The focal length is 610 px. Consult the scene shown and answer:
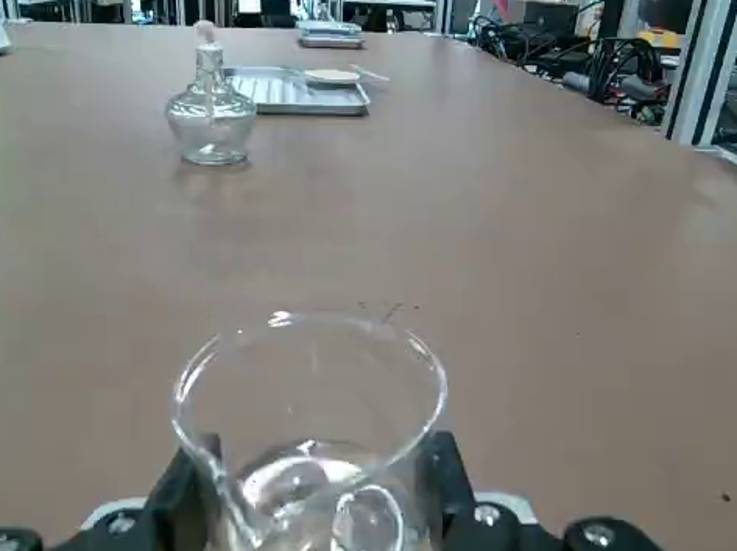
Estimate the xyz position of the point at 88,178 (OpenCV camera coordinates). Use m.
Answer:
(-0.220, -0.076, 0.464)

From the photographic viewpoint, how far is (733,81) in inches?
31.66

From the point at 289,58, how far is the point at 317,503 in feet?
3.539

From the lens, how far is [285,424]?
0.234m

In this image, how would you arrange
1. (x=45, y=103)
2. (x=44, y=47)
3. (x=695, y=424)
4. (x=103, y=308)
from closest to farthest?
1. (x=695, y=424)
2. (x=103, y=308)
3. (x=45, y=103)
4. (x=44, y=47)

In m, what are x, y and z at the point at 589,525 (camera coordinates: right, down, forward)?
(0.037, 0.042, 0.104)

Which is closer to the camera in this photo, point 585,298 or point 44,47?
point 585,298

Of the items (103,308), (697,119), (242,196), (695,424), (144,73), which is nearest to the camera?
(695,424)

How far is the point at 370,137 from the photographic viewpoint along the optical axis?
2.057 ft

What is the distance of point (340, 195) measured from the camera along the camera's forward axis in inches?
18.33

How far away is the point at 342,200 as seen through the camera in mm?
455

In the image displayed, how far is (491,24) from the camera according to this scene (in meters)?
1.460

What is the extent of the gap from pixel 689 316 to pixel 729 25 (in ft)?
1.387

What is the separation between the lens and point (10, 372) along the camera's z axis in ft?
0.816

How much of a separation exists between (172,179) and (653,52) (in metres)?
0.839

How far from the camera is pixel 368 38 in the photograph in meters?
1.519

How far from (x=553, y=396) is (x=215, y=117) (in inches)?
14.02

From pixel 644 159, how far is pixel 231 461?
551mm

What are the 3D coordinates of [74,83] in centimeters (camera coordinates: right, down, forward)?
(-40.7, -26.6, 80.9)

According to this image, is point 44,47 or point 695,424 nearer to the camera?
point 695,424

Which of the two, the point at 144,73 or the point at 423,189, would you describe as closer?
the point at 423,189

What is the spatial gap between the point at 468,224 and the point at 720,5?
394 millimetres

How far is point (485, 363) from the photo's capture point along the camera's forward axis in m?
0.278
